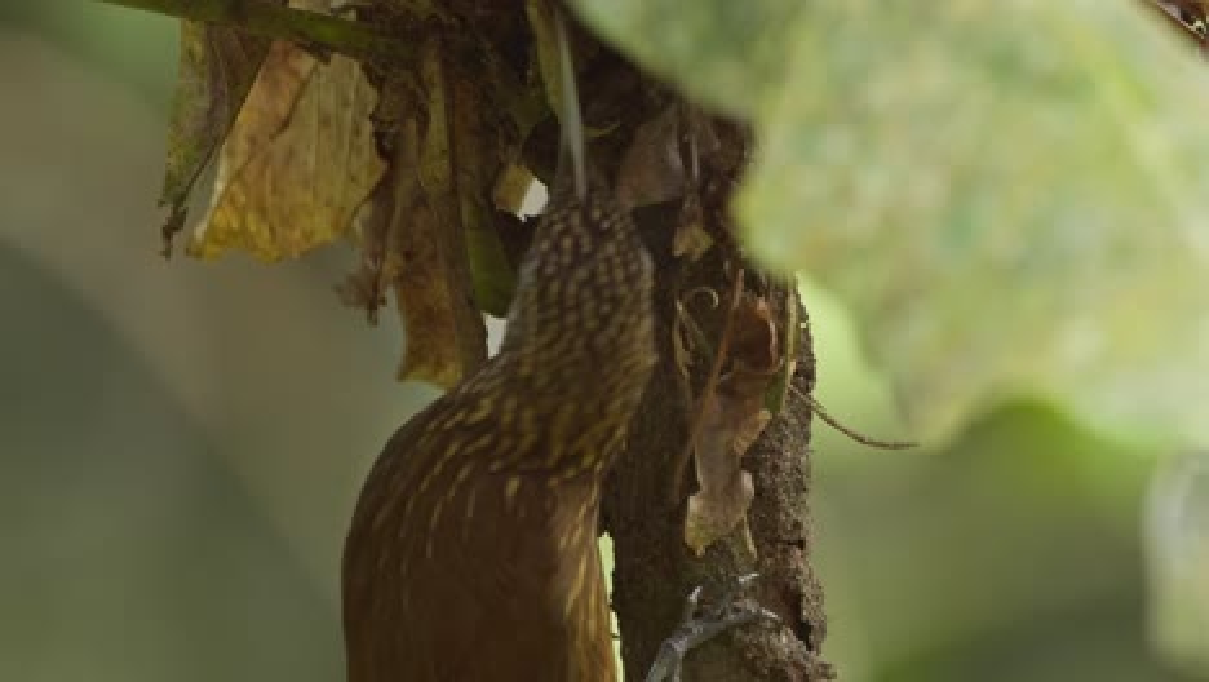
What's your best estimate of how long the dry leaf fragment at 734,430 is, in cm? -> 4.4 centimetres
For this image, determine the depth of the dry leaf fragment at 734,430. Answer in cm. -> 60.1 centimetres
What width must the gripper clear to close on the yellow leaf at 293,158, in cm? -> 2.9 centimetres
